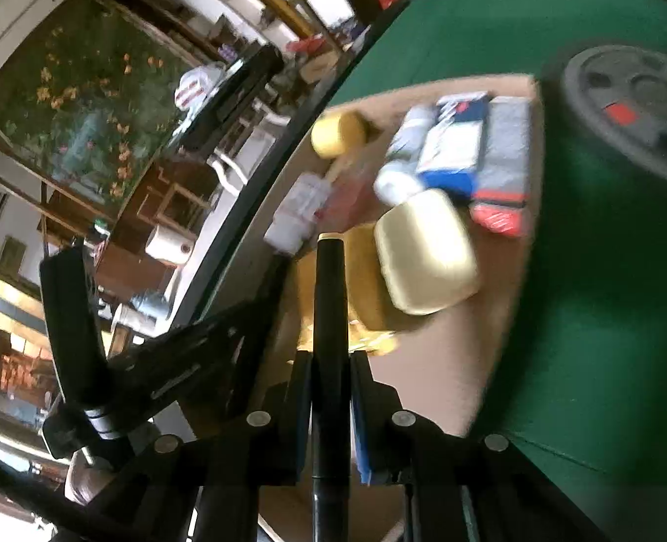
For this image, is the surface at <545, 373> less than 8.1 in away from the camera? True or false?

true

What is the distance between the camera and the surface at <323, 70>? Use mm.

2037 mm

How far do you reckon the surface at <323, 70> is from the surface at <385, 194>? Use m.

2.438 m

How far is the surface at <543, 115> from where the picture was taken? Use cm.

14.9 cm

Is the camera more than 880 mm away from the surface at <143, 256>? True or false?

true

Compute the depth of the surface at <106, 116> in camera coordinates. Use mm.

1840 mm

